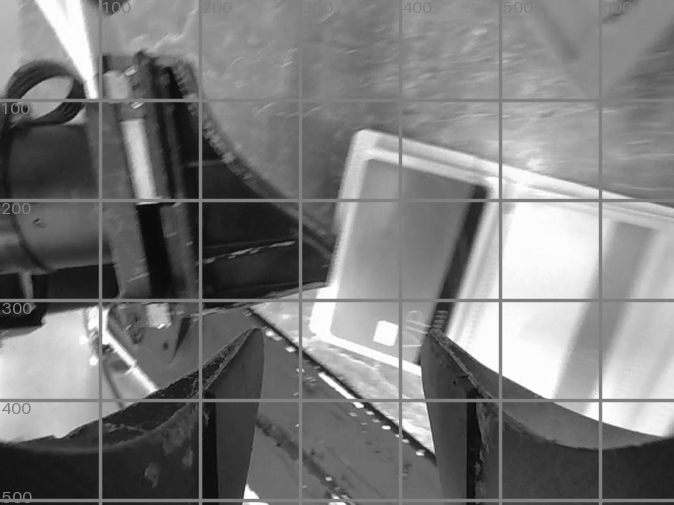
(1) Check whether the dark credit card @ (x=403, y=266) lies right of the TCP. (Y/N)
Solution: Y
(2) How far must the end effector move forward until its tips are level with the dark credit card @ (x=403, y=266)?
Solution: approximately 5.7 centimetres
